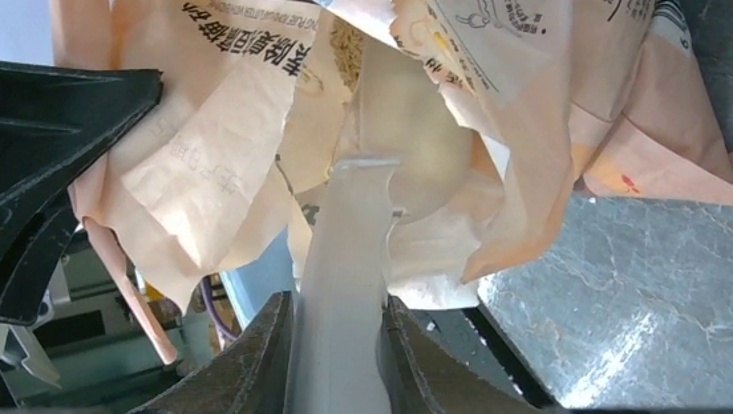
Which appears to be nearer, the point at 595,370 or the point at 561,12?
the point at 561,12

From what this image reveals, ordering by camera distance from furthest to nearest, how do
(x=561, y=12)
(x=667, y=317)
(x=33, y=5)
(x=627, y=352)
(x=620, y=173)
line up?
(x=33, y=5)
(x=627, y=352)
(x=667, y=317)
(x=620, y=173)
(x=561, y=12)

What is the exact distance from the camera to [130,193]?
0.21 m

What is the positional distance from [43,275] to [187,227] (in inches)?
3.78

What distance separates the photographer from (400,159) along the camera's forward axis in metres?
0.17

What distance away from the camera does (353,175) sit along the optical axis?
162 millimetres

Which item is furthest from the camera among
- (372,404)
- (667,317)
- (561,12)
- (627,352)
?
(627,352)

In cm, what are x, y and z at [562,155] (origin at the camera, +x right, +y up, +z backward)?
(6.5, 1.7, -19.4)

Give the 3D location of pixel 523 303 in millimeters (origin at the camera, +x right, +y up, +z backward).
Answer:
(101, -62, -369)

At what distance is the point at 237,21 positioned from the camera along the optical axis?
0.23 metres

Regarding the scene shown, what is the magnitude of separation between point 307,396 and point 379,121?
89 millimetres

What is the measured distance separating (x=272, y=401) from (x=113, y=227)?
0.14 m

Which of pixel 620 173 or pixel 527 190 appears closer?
pixel 527 190

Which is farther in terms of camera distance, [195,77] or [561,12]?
[195,77]

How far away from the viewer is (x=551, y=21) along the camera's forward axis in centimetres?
20.2

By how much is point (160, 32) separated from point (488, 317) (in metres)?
0.28

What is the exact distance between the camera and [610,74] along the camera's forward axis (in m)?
0.22

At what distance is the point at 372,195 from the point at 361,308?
3.5 centimetres

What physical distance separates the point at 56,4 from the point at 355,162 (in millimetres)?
162

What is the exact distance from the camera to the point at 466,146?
178mm

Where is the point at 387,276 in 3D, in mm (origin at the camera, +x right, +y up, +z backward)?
(5, -17, -138)

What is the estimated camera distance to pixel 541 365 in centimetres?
36.5

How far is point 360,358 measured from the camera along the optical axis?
12.5cm
